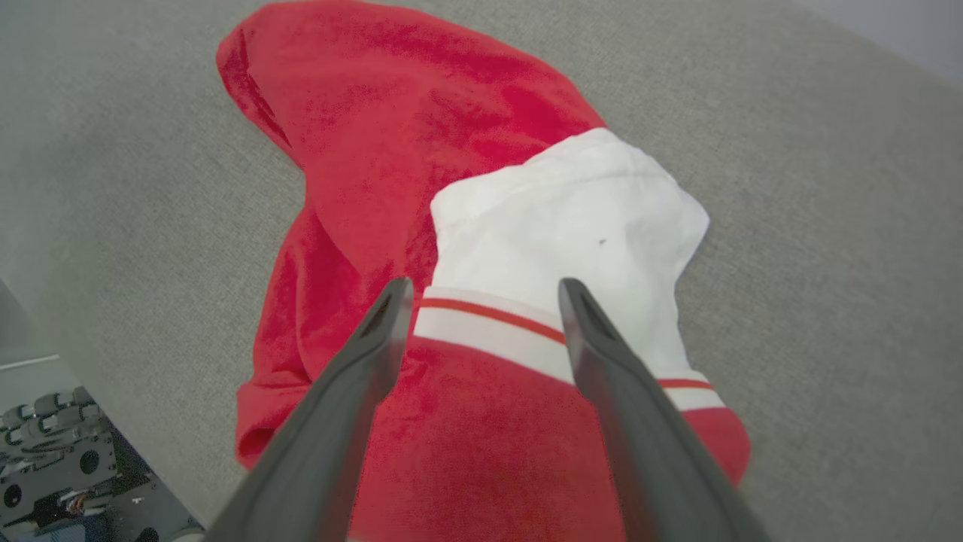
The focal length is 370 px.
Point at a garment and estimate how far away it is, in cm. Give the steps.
Location: (402, 104)
Edges: (270, 279), (688, 258)
Size in pixels = √((688 − 270)² + (279 − 258)²) = 419 px
Real size ≈ 19.9 cm
Distance = focal length × real size / size in pixels = 370 × 19.9 / 419 = 17.6 cm
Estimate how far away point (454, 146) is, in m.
0.183
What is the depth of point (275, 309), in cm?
18.1
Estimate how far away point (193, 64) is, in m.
0.239
